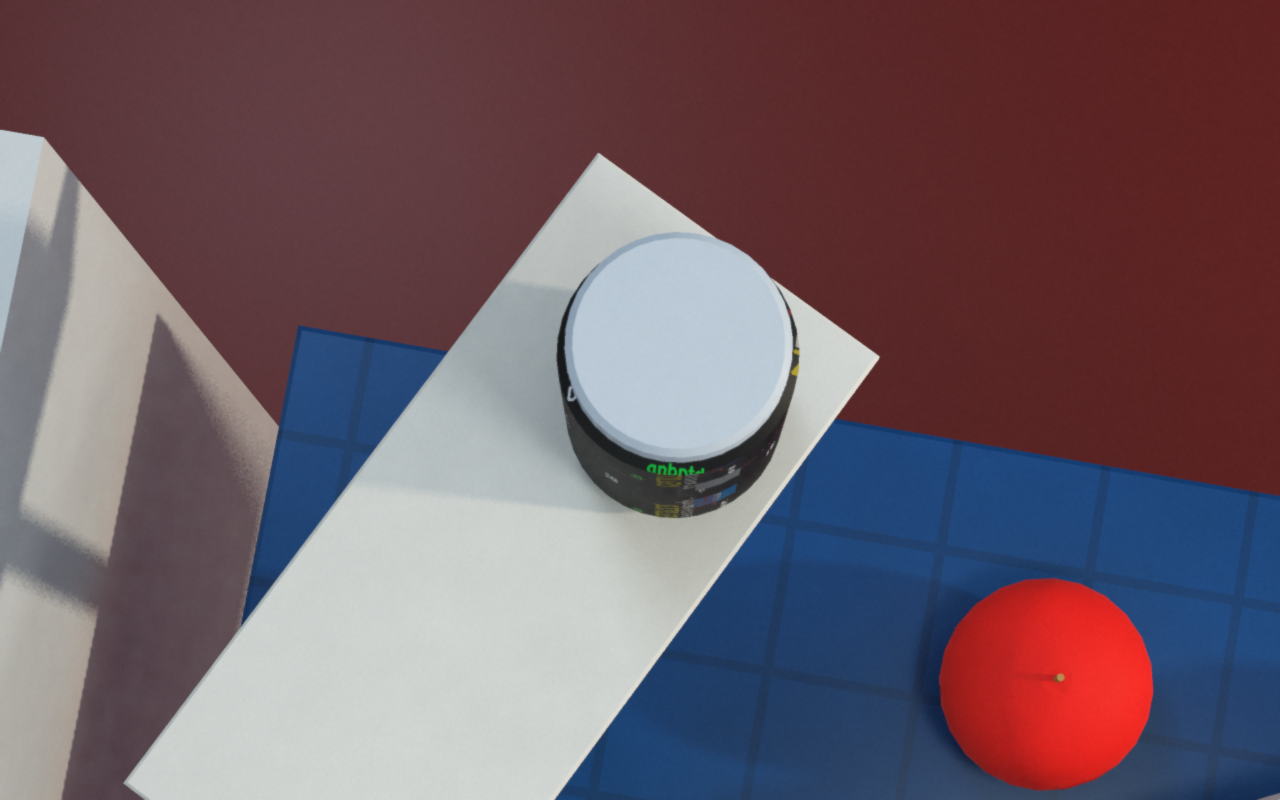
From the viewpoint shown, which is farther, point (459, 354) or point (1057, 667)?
point (1057, 667)

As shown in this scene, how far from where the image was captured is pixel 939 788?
1.271 meters

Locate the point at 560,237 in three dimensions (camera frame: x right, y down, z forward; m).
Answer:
(-0.024, -0.049, 1.046)

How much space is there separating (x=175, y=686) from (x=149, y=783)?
0.520 metres

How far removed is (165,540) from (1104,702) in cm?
42.7

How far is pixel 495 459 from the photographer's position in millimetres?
1037

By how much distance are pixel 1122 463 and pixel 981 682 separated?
29.97 inches

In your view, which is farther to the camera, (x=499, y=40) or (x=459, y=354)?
(x=499, y=40)

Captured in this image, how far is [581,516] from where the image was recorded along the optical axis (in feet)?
3.395

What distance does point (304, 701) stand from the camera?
3.371 feet

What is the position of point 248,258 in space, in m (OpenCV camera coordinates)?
(-0.222, -0.080, 1.974)

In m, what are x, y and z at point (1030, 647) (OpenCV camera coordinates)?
(0.135, 0.086, 1.210)

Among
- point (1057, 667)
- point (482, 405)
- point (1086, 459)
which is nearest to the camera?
point (482, 405)

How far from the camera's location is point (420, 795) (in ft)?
3.359

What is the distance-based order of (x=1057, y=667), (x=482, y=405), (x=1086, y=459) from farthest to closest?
(x=1086, y=459), (x=1057, y=667), (x=482, y=405)

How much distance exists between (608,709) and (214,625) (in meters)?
0.635

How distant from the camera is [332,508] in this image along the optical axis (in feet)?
3.398

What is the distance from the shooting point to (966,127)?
198.4cm

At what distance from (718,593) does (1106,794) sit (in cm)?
15.9

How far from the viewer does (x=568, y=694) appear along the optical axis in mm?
1028

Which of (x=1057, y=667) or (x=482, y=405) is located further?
(x=1057, y=667)

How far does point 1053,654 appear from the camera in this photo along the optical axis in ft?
3.965
